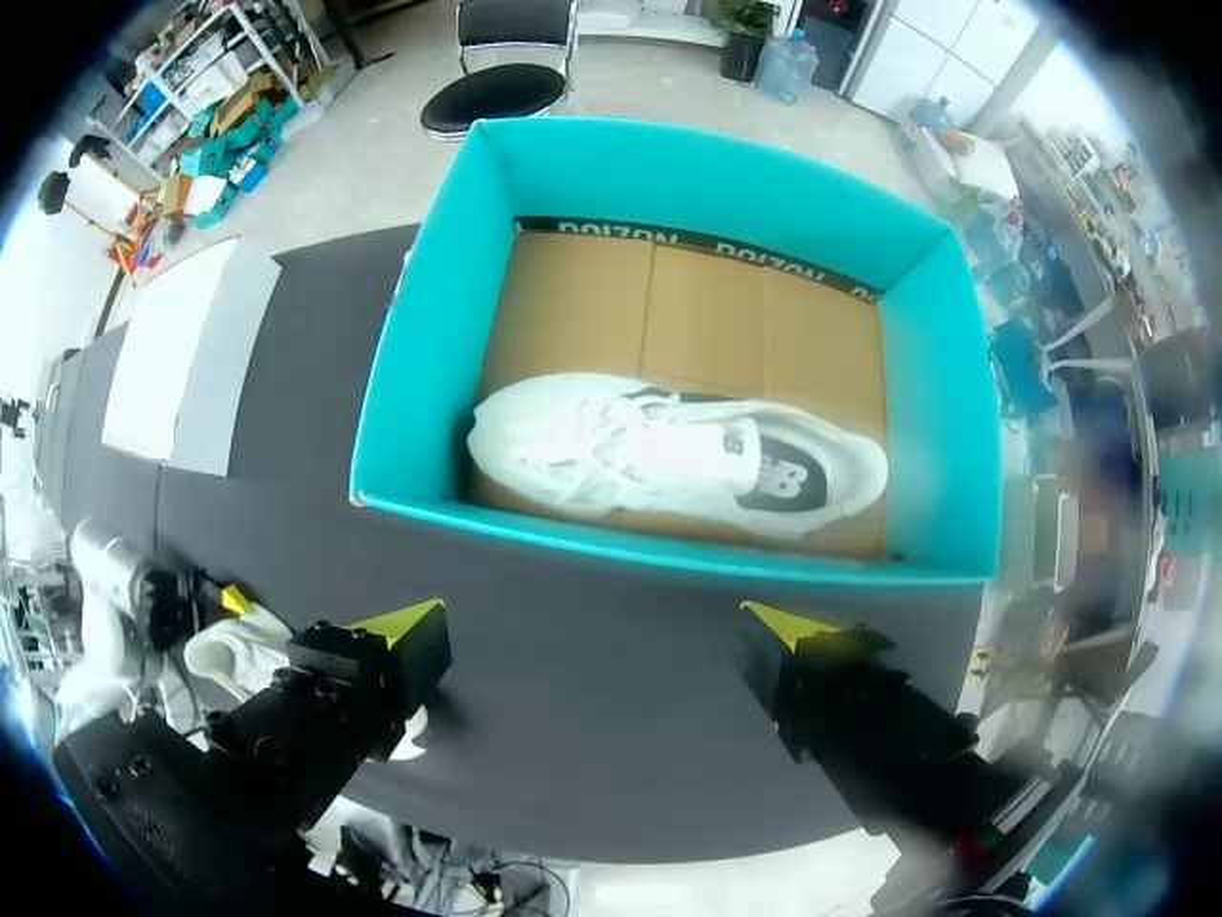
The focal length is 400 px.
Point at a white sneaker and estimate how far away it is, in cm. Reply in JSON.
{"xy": [587, 444], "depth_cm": 24.1}
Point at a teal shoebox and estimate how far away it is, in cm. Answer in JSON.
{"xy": [697, 182], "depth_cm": 25.9}
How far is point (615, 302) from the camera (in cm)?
34.7
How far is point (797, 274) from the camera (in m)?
0.34
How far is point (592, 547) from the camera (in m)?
0.17
